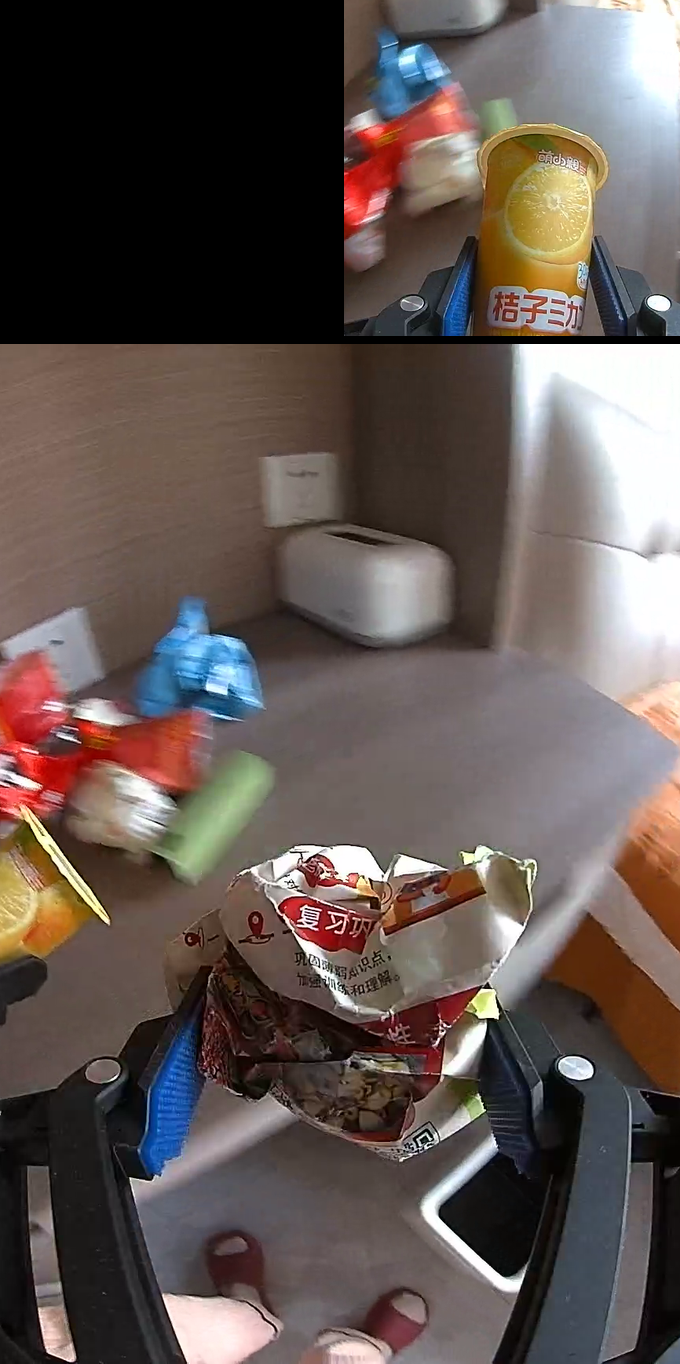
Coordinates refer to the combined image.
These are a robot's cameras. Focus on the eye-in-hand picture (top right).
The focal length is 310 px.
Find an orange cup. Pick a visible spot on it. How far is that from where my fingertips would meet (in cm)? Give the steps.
Where the fingertips would meet: pixel (529, 253), depth: about 13.1 cm
Orange cup: pixel (538, 253), depth: about 9.4 cm
Ahead = object depth - fingertip depth = 9.4 - 13.1 = -3.7 cm
Right of the fingertips: about 0.3 cm
Down from the fingertips: about -1.0 cm
Straight-line distance = sqrt(ahead^2 + right^2 + down^2) = sqrt((-3.7)^2 + 0.3^2 + (-1.0)^2) = 3.8 cm
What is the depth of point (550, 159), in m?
0.110
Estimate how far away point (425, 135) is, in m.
0.233
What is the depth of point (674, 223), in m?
0.203
